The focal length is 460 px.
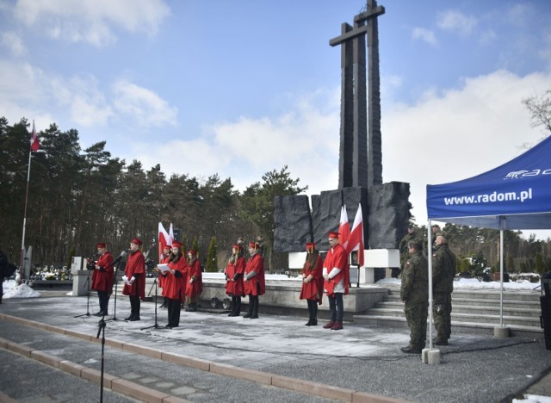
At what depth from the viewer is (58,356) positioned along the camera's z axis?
7566 mm

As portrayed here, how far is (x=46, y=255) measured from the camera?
160 feet

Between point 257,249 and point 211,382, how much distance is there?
23.6 ft

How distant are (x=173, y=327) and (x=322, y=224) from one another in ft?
32.2

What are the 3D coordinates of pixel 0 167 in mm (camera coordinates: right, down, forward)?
(-25101, -3103, 42219)

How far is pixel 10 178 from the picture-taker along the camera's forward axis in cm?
4312

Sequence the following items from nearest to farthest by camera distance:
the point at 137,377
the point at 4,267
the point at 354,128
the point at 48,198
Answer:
the point at 137,377 → the point at 4,267 → the point at 354,128 → the point at 48,198

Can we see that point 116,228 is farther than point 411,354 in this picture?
Yes

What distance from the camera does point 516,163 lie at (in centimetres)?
678

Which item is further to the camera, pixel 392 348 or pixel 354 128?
pixel 354 128

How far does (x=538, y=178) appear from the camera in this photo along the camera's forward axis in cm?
644

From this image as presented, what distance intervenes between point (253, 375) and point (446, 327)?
415cm

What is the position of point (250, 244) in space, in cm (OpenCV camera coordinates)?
(-66, 115, 1252)

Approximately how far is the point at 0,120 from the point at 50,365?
45.0m

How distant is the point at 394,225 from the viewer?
1736 centimetres

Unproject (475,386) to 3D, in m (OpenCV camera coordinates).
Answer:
(2.35, 2.17, 5.44)

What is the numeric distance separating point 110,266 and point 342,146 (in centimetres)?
1134

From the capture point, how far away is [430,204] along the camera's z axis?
752 centimetres

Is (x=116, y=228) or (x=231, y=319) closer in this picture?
(x=231, y=319)

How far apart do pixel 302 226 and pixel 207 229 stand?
124 feet

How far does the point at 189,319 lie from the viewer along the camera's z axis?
1269 cm

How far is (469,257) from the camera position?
115ft

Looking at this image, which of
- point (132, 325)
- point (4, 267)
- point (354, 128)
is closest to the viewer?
point (132, 325)
